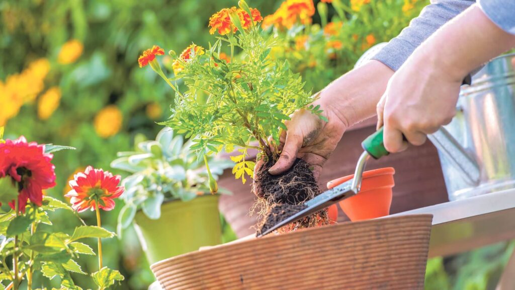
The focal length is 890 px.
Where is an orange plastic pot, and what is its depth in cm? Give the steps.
Position in the image: (368, 194)
Edge pixels: (343, 211), (394, 172)
Size in the image = √((394 - 343)² + (211 - 172)²) = 64 px
Physical size ≈ 9.2 cm
Distance from the camera = focal length × physical size / size in the image = 890 × 9.2 / 64 = 127.9 cm
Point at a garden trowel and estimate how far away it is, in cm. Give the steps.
Position in the image: (376, 153)
Edge pixels: (257, 235), (456, 144)
Size in the image = √((456 - 257)² + (235 - 144)²) = 219 px
Physical size ≈ 26.9 cm
Distance from the camera = focal length × physical size / size in the image = 890 × 26.9 / 219 = 109.3 cm
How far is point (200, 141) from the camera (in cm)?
116.5
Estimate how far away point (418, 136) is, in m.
1.080
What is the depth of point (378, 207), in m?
1.287
